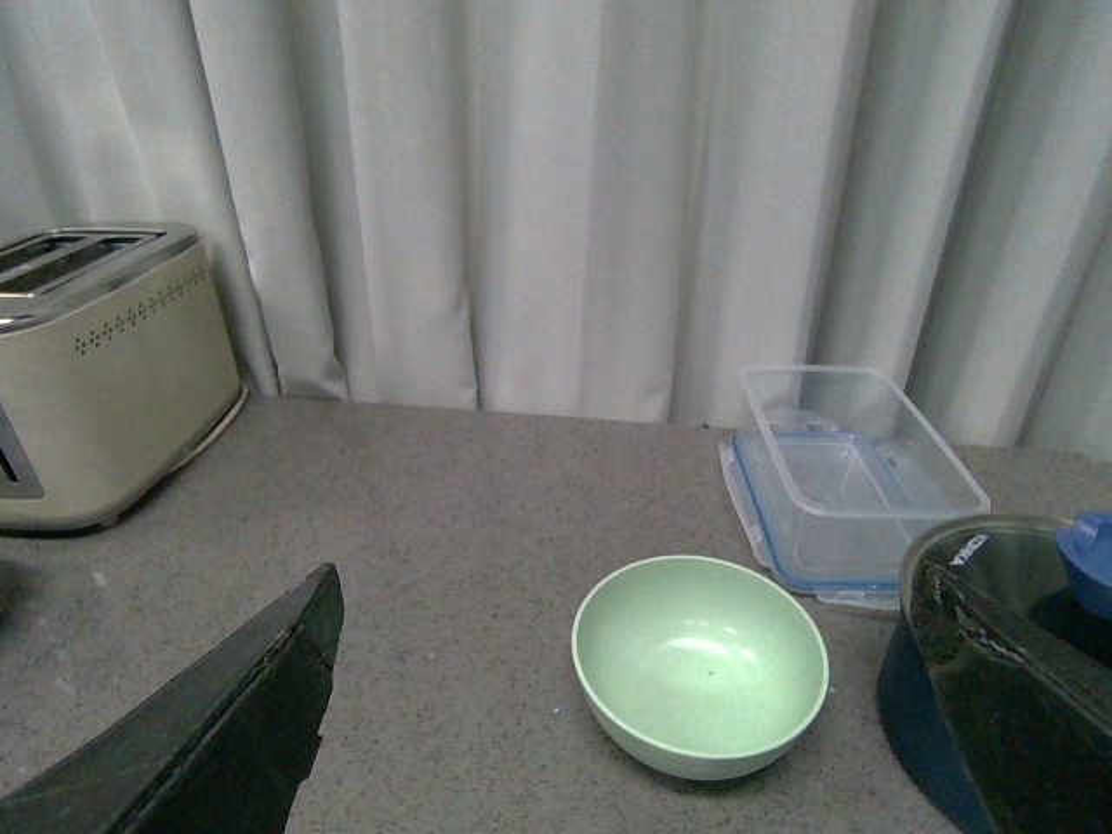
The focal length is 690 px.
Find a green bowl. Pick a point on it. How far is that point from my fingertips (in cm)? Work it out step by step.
Where the fingertips would meet: at (610, 580), depth ≈ 10.0 cm
Green bowl: at (701, 661), depth ≈ 42.0 cm
Forward = object depth − fingertip depth = 42.0 − 10.0 = 32.0 cm
Right of the fingertips ≈ 8.0 cm
Down from the fingertips ≈ 12.1 cm
Total distance = √(forward² + right² + down²) = √(32.0² + 8.0² + 12.1²) = 35.1 cm
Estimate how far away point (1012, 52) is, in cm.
52.7
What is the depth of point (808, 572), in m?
0.48
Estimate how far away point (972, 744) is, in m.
0.09
